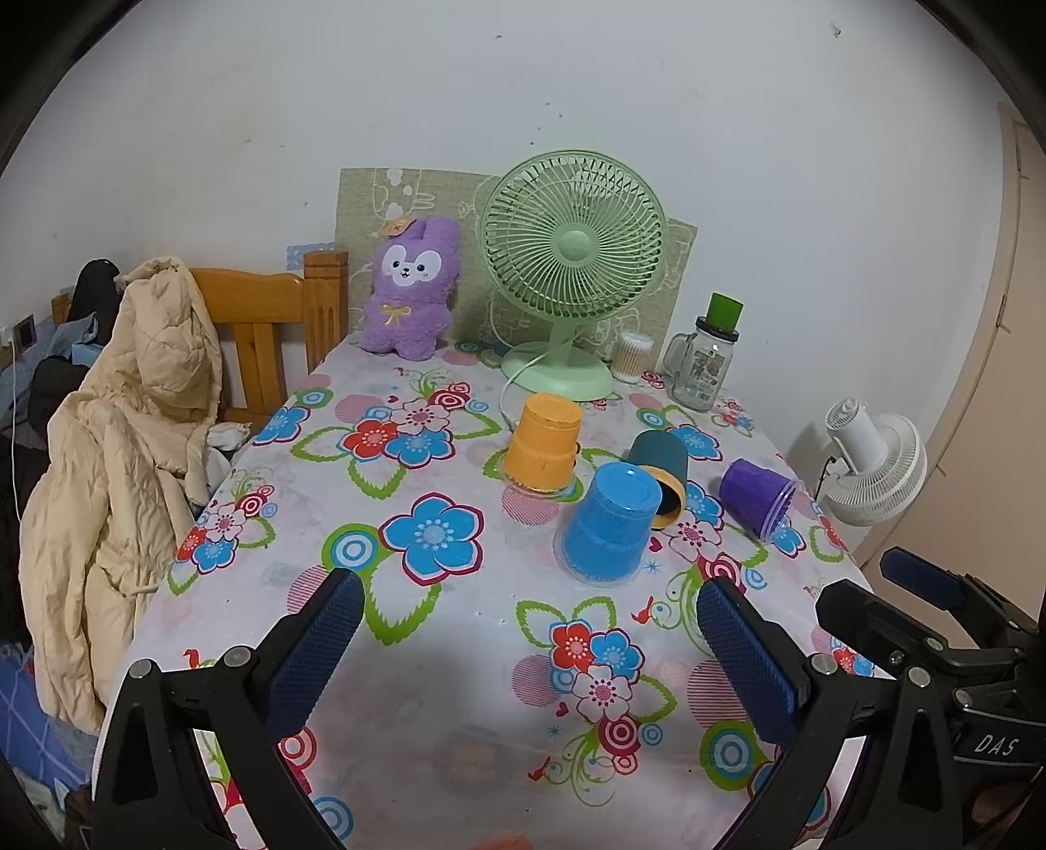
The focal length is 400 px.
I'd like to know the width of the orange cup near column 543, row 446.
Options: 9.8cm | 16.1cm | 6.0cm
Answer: 6.0cm
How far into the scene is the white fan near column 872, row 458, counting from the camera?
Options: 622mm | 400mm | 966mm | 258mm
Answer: 622mm
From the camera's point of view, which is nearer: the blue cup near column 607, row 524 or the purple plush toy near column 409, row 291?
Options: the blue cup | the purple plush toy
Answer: the blue cup
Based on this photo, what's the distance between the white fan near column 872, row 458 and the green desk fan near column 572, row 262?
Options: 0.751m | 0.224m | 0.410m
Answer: 0.751m
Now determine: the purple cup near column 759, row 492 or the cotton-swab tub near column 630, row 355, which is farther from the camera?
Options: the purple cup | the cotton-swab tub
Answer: the cotton-swab tub
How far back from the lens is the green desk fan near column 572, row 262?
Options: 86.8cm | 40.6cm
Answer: 40.6cm
